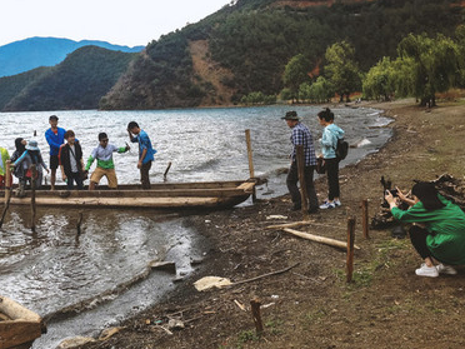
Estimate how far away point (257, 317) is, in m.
4.19
